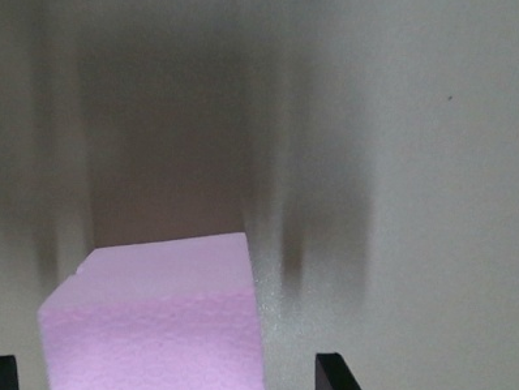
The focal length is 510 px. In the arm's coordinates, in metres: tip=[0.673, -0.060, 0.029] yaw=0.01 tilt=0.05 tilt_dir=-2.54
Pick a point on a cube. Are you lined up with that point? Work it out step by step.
Cube: pixel (158, 368)
Spot straight below the gripper: (167, 363)
Offset right in the image ≈ 0.000 m
Offset up in the image ≈ 0.012 m
Image right, in the arm's axes = (cos(yaw), sin(yaw)) = (cos(0.01), sin(0.01)) = (1.000, 0.010)
Image up, in the arm's axes = (-sin(yaw), cos(yaw)) = (-0.010, 1.000)
Move = offset right × image right + offset up × image up = 0.000 × (1.000, 0.010) + 0.012 × (-0.010, 1.000) = (0.000, 0.012) m
New position = tip + move = (0.673, -0.060) + (0.000, 0.012) = (0.673, -0.048) m
Distance to move = √(0.000² + 0.012²) = 0.012 m
Lined up (within 0.02 m)? 0.012 < 0.02, so yes
